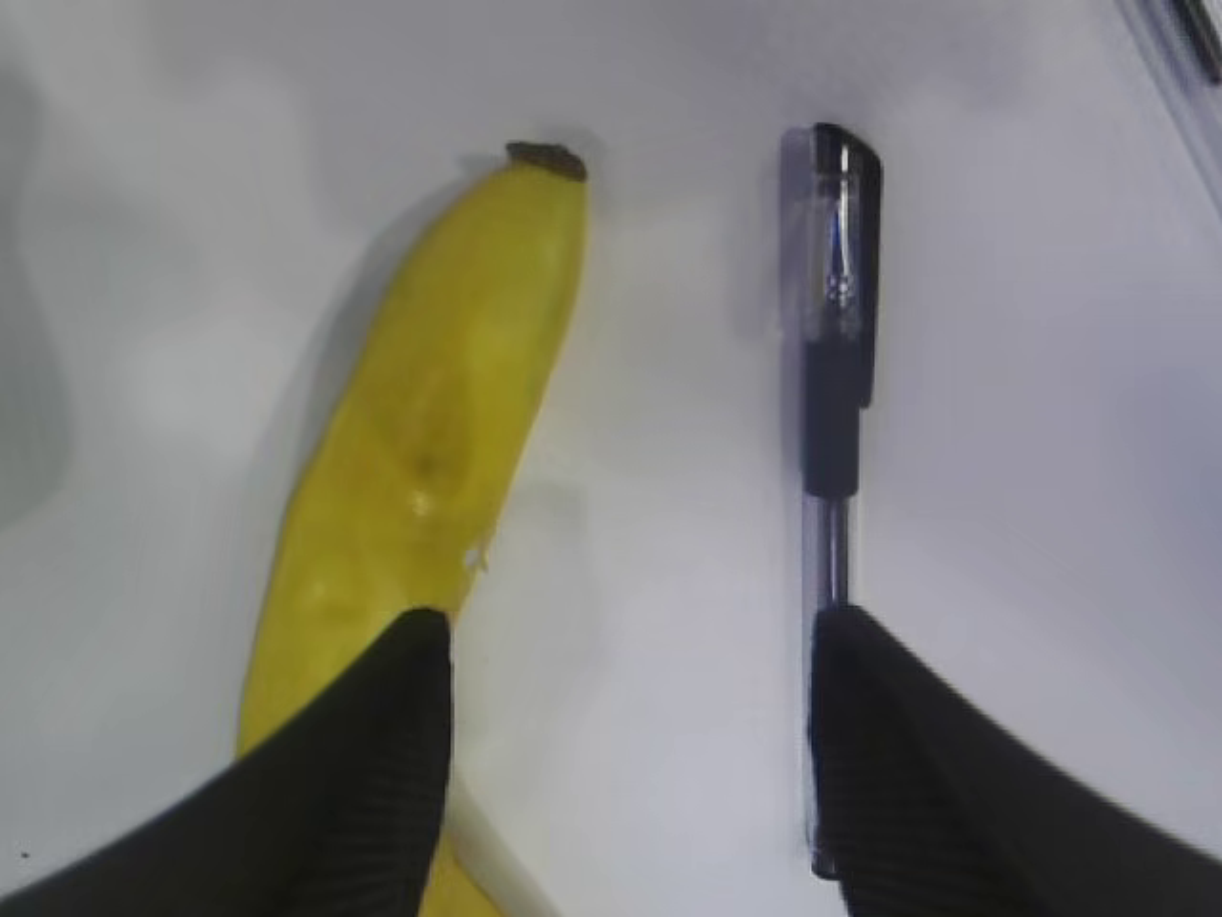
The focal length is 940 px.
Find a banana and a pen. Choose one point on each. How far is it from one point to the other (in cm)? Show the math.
Banana: at (430, 440), depth ≈ 15.4 cm
Pen: at (833, 383), depth ≈ 17.4 cm
Gap across the image ≈ 7.2 cm
Depth gap = 17.4 - 15.4 = 2.0 cm
Total distance = √(gap across the image² + depth gap²) = √(7.2² + 2.0²) = 7.5 cm
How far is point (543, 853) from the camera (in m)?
0.207
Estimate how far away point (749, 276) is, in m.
0.178
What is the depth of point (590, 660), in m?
0.196
